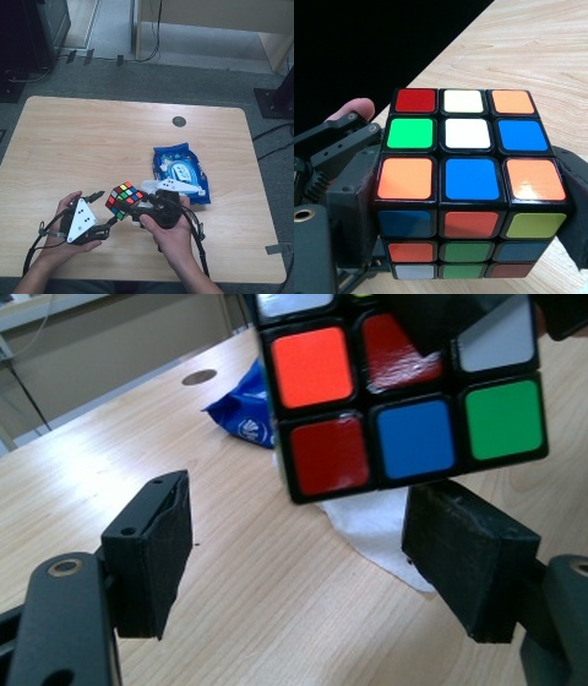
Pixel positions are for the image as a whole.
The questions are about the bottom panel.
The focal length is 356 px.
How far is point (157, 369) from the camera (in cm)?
162.7
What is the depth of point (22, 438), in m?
1.371
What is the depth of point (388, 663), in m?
0.150
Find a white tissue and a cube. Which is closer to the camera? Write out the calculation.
White tissue: pixel (374, 531), depth ≈ 20.5 cm
Cube: pixel (409, 401), depth ≈ 8.0 cm
Comparison: 8.0 < 20.5
Closer: cube
